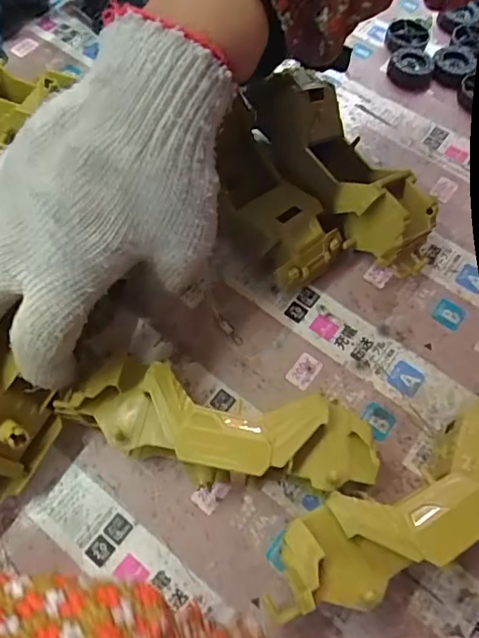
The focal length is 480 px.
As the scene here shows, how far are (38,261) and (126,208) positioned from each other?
4.7 cm

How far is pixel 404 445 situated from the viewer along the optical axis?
0.300 m

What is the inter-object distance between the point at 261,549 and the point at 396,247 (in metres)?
0.201

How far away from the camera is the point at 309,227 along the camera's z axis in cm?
31.1

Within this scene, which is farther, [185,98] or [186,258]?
[186,258]

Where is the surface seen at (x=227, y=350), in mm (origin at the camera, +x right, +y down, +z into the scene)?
(-8, 21, 326)

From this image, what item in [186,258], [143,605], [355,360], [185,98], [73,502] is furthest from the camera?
[355,360]

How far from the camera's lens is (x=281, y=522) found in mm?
283

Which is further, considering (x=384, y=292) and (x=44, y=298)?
(x=384, y=292)

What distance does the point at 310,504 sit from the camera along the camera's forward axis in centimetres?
28.4

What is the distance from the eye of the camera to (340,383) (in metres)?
0.316

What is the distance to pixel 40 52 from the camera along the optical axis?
1.414ft

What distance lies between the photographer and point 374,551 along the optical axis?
23.6 cm

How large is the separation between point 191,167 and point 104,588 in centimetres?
17.5

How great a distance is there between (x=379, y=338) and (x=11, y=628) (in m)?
0.258

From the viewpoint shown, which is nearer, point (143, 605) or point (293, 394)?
point (143, 605)

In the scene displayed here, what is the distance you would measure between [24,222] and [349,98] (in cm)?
30.9

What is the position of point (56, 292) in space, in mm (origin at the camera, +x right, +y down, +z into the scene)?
(-83, -12, 219)

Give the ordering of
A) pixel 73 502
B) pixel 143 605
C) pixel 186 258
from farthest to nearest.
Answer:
pixel 73 502 → pixel 186 258 → pixel 143 605

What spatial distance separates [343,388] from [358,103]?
0.837ft

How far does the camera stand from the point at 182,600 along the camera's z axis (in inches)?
10.43

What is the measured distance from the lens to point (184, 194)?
22.4 centimetres

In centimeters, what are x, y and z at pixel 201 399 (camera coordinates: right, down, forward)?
(-2.4, 5.2, 31.3)
